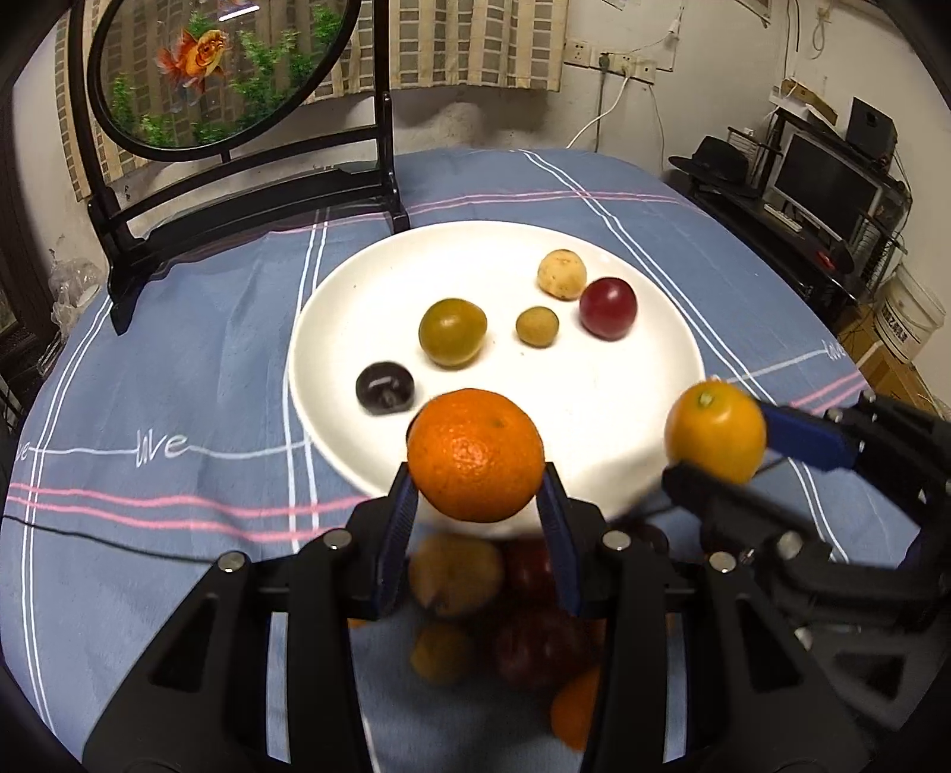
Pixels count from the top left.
Is the orange located at column 474, row 446 skinnier than 3.6 in? True or false? -> True.
To get to the orange located at column 474, row 446, which way along the depth axis does the white oval plate located at column 599, row 401 move, closer to the camera or farther from it? -> Closer.
